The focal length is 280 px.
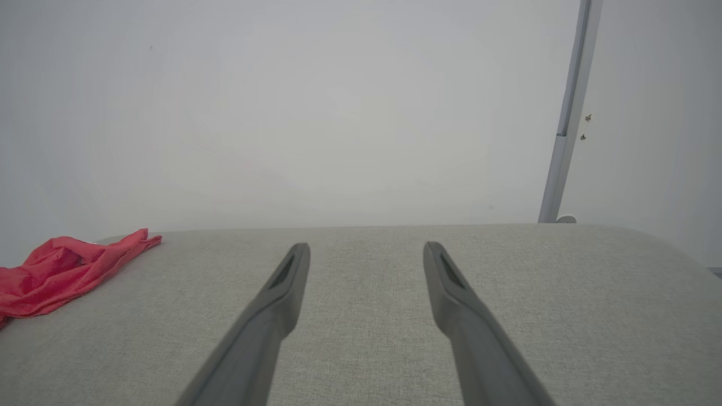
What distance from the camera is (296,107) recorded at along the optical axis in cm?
57.5

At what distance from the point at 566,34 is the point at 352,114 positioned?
40.4cm

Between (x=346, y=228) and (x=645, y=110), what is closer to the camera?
(x=346, y=228)

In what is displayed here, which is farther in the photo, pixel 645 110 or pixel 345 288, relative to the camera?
pixel 645 110

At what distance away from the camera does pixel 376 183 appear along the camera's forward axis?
62.9 centimetres

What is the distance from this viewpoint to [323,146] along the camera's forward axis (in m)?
0.60

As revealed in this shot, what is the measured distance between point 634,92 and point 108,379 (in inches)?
37.24

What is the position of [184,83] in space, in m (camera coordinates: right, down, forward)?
(-0.366, -0.246, 0.574)

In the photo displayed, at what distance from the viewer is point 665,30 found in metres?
0.50

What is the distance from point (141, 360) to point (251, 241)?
0.738 ft

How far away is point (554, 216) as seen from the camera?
66.8 centimetres

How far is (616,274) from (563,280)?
72 mm

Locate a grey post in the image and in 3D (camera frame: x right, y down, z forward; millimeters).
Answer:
(569, 112), at (434, -186, 575)

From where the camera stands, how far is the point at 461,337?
7.3 centimetres

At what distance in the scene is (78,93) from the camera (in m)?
0.60

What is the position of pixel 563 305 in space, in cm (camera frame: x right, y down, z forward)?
(21.5, 11.0, 29.3)

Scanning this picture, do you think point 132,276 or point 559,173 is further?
point 559,173

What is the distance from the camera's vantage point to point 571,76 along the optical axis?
54.1 centimetres
